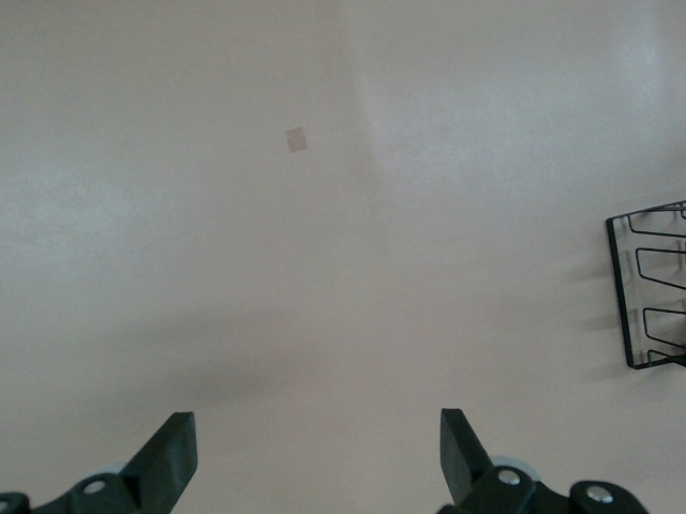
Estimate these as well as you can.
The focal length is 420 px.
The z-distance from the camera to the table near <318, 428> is 599mm.
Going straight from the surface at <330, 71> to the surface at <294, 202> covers 183mm.
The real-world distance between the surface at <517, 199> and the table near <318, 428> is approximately 431mm.
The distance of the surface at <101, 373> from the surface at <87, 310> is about 92mm.
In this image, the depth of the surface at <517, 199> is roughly 578mm.
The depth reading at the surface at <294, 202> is 569mm.
